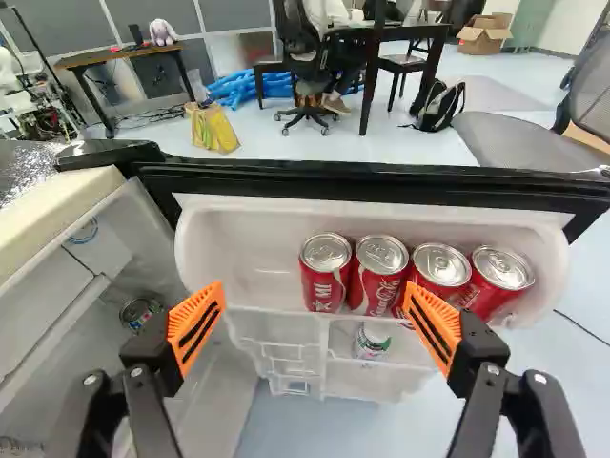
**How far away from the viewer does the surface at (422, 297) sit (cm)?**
15.5 centimeters

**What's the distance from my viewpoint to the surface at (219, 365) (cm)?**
68.2 centimeters

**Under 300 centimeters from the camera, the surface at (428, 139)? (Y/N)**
Y

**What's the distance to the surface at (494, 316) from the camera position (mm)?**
238 millimeters

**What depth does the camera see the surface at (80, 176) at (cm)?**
21.0 centimeters

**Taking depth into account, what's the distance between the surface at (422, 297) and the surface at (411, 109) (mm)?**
2883 millimeters

